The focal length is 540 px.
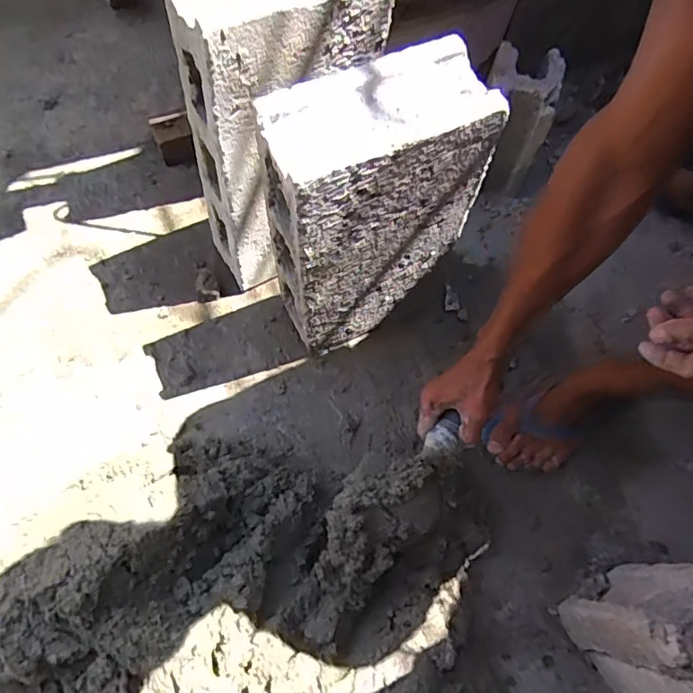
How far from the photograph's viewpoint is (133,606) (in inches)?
21.14

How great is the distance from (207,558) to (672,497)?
24.01 inches

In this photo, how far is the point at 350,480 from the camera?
1.898ft

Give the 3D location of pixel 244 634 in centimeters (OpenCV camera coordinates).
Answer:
(-10.1, 28.2, 52.3)

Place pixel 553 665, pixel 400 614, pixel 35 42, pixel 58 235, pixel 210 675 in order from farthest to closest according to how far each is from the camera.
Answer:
pixel 35 42 > pixel 58 235 > pixel 553 665 > pixel 400 614 > pixel 210 675

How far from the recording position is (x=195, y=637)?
519mm

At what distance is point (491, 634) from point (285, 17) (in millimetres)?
689

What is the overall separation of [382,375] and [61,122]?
68.8 cm

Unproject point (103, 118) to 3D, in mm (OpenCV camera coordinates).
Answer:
(-412, -387, 909)

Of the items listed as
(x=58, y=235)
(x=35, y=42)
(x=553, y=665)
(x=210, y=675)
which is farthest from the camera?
(x=35, y=42)

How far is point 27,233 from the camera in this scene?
2.687 feet

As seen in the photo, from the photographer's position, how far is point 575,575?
681mm

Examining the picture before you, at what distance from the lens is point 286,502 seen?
2.119 feet

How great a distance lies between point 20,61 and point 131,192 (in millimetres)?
346

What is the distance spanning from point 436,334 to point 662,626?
0.446 metres

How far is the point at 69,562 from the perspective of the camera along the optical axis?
0.526m

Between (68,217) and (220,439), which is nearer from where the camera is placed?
(220,439)

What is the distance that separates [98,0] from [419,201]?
877 millimetres

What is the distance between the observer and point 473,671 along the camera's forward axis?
1.920ft

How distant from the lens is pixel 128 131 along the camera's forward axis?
2.941ft

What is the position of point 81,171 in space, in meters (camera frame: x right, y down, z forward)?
(-0.431, -0.285, 0.869)

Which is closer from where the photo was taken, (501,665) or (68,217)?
(501,665)

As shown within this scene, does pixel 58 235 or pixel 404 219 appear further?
pixel 58 235
